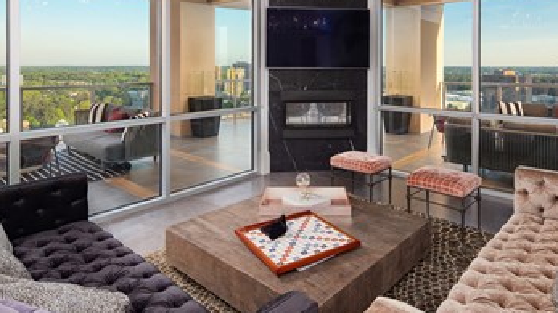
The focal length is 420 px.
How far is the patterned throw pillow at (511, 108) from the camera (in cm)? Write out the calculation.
Edge pixels: (498, 108), (523, 108)
Physical size ~ 26.9 cm
Size in pixels = 523 - 498 = 25 px
Distance = focal length * physical size / size in pixels = 420 * 26.9 / 25 = 451.9 cm
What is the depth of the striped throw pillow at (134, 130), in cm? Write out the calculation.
Edge pixels: (127, 112), (127, 141)
Physical size ~ 30.4 cm
Size in pixels = 141 - 112 = 29 px
Distance = focal length * physical size / size in pixels = 420 * 30.4 / 29 = 440.3 cm
